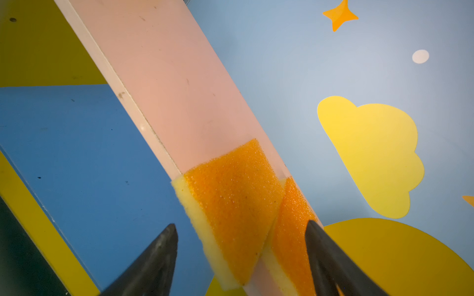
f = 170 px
> I need the approach-axis distance from the fingertips to the smiley sponge seen at (x=229, y=192). Measure in centimeters. Number only.
3.2
> What lateral correction lines the TCP up with the smiley sponge seen at (x=229, y=192) in centimeters?
0.5 to the left
